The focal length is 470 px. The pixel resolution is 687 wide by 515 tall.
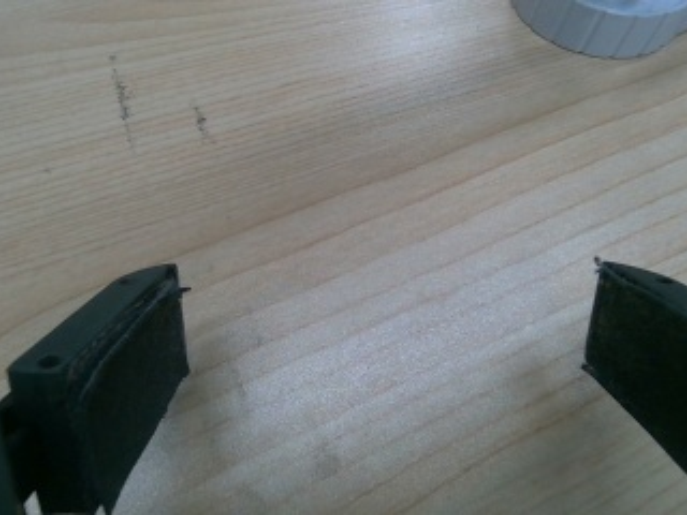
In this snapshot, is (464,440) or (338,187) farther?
(338,187)

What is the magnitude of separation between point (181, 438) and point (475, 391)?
66 mm

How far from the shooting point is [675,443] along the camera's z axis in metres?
0.074

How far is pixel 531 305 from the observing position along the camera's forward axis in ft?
0.382

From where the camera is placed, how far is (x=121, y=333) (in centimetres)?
7.0

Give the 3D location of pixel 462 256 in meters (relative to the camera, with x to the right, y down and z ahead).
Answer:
(0.031, 0.000, 0.122)

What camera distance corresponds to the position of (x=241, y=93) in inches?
5.76

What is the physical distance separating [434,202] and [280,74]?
2.64 inches

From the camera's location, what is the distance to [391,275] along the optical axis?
119 millimetres

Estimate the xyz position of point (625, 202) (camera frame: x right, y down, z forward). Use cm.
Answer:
(7.9, -1.5, 13.1)

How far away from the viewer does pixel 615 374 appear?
0.281ft

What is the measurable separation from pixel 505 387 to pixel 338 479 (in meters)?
0.043

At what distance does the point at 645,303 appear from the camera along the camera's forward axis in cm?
7.7

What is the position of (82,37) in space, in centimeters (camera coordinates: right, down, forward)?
(-8.9, -7.5, 15.6)

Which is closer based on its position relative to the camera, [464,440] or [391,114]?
[464,440]

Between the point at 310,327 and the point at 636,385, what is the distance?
0.220 feet

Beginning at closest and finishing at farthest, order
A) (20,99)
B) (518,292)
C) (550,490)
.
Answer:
(550,490) → (518,292) → (20,99)

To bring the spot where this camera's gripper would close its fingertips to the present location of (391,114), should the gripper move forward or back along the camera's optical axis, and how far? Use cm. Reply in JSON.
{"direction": "forward", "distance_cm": 3.0}

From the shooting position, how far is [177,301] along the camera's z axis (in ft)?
0.282

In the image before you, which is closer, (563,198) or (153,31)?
(563,198)

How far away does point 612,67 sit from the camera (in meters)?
0.156

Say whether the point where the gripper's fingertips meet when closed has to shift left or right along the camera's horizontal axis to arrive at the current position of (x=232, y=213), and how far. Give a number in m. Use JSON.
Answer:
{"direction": "left", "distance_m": 0.038}

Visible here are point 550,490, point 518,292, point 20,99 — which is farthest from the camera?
point 20,99

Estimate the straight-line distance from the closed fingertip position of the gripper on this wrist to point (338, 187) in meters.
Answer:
0.033

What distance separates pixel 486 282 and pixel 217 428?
2.88 inches

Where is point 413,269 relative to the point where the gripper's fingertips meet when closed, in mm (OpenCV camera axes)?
(10, -5, 7)

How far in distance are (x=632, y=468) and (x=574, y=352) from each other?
0.086 feet
